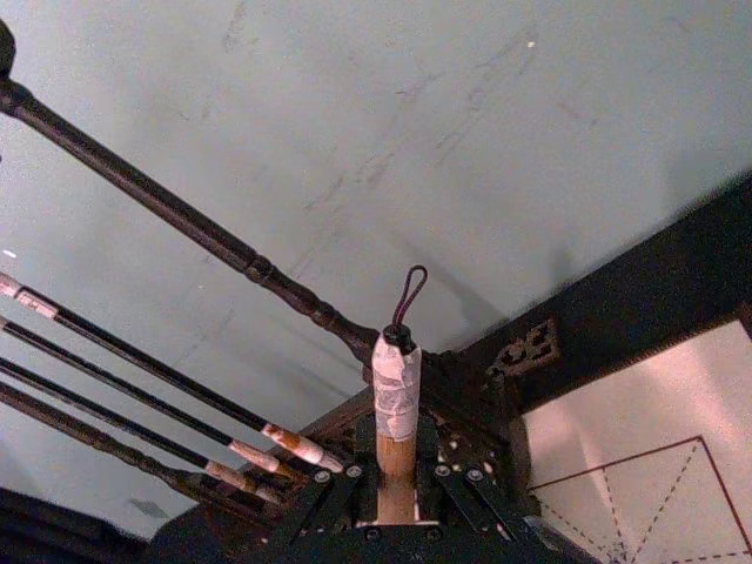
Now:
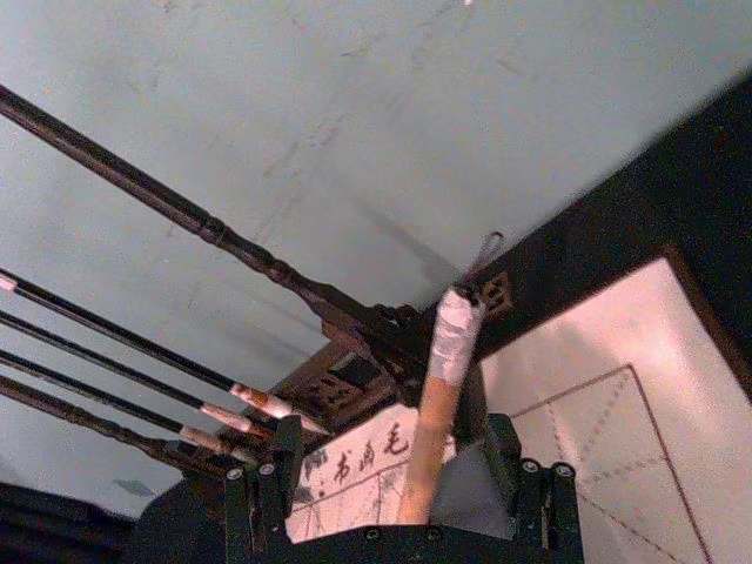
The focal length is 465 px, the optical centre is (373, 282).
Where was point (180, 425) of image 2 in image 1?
[205, 460]
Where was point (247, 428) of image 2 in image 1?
[274, 468]
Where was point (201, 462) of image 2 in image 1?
[223, 497]
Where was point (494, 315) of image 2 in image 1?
[537, 366]
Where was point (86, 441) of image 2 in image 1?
[106, 459]
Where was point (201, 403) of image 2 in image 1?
[230, 440]
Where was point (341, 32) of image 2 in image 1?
[396, 70]
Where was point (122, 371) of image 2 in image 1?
[153, 404]
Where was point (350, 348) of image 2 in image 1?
hidden
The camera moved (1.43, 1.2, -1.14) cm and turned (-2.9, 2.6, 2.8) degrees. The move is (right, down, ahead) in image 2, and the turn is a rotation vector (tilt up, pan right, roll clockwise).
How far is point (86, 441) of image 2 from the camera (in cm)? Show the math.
In image 1: (106, 459)
Lens distortion: small
Corrected for the turn = (106, 459) rotated by (2.9, -2.6, -2.8) degrees = (91, 450)
Disparity in y = 450 - 441 = 9 px, too small to triangulate
Depth ≈ 69.7 cm
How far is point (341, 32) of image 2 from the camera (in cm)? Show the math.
In image 1: (396, 70)
Lens distortion: small
Corrected for the turn = (396, 70) rotated by (2.9, -2.6, -2.8) degrees = (364, 41)
Disparity in x = 364 - 341 = 23 px
Pixels from centre = 364 - 373 = -9 px
Depth = (focal length × move right - pixels from centre × move ahead) / disparity = (465 × 1.43 - (-9) × (-1.14)) / 23 = (664.95 - 10.26) / 23 = 654.69 / 23 = 28.5 cm
